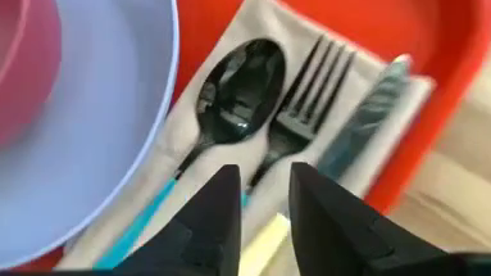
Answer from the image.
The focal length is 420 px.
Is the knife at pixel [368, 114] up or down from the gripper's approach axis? down
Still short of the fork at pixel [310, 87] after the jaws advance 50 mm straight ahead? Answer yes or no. yes
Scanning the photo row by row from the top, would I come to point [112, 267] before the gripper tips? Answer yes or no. no
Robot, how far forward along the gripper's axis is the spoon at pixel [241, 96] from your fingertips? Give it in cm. 12
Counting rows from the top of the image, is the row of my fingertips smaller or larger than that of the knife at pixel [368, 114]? larger
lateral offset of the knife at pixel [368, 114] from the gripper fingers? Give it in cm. right 6
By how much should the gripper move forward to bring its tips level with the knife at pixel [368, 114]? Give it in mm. 104
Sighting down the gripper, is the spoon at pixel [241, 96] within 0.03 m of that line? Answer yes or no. yes
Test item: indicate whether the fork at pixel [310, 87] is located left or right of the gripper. right
